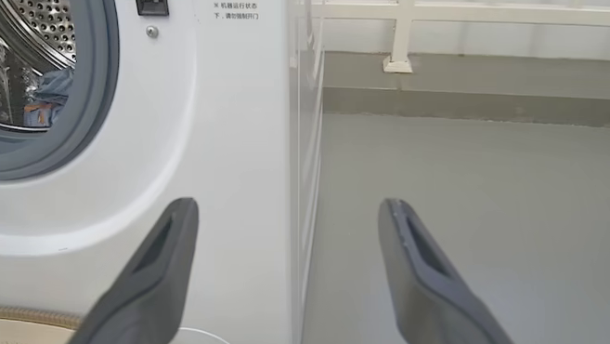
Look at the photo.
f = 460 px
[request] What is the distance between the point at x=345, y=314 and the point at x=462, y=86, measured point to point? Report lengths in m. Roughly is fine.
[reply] 0.67
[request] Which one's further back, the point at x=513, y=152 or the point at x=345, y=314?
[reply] point at x=513, y=152
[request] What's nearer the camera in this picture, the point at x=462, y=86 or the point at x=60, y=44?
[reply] point at x=60, y=44
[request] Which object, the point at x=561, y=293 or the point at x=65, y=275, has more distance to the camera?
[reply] point at x=561, y=293
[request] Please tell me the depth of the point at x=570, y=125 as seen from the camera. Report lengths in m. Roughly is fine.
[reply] 1.08
